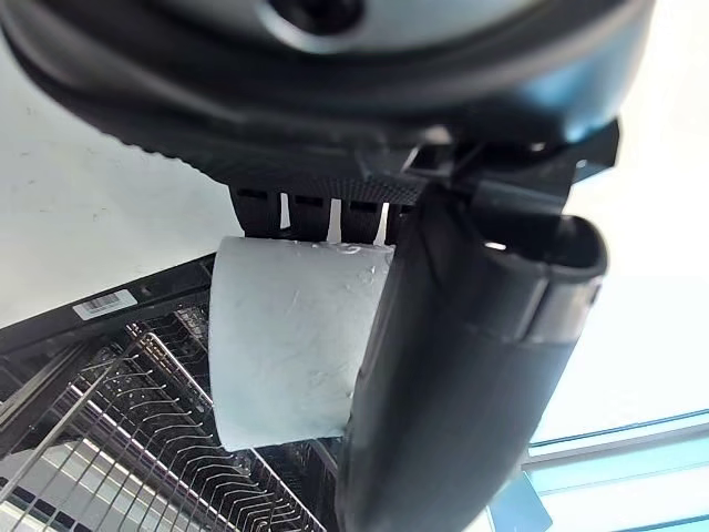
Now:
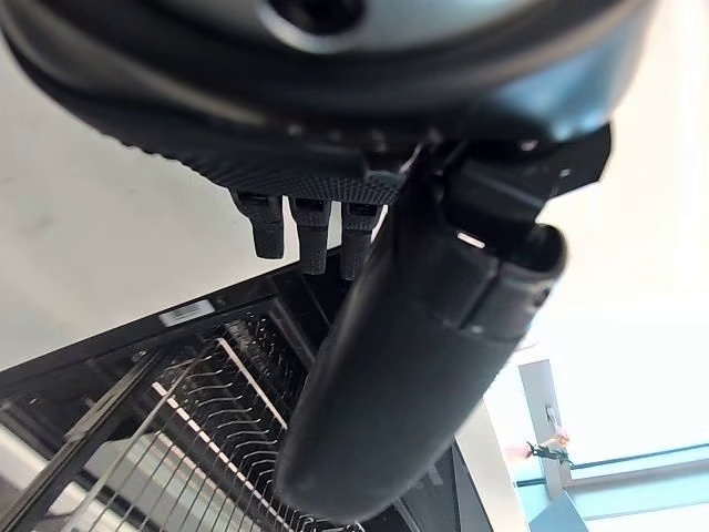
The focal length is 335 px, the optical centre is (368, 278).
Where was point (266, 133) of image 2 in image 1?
on the gripper
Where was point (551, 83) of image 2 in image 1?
on the gripper
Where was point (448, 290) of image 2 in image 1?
on the gripper
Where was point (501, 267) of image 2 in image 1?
on the gripper
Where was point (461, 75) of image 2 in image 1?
on the gripper
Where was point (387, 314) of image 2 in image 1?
on the gripper
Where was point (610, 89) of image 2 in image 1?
on the gripper
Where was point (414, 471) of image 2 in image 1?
on the gripper
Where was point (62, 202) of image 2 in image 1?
out of view
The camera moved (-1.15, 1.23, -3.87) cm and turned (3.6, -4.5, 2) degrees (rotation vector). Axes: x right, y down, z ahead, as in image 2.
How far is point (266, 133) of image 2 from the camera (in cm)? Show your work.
Same point in image 1: it moves with the camera, so can't triangulate
Estimated depth ~ 5.1 cm
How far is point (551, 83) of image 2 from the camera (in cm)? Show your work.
Same point in image 1: it moves with the camera, so can't triangulate
Estimated depth ~ 4.5 cm
